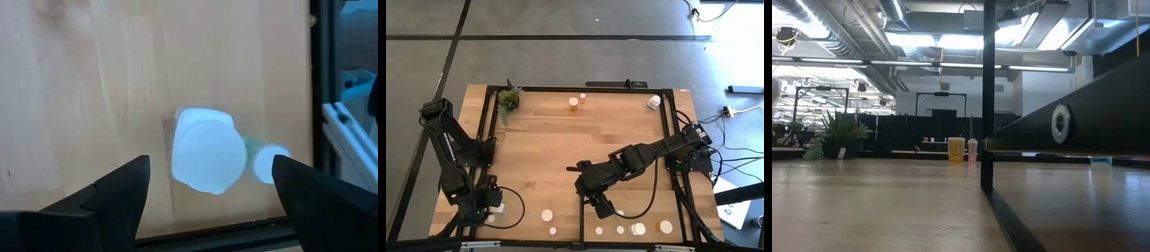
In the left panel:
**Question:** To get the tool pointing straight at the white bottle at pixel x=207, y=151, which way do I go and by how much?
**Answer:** Left 1 millimetre, then up 3 millimetres.

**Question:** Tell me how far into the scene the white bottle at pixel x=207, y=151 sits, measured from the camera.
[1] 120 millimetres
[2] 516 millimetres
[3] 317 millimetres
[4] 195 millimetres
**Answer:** 1

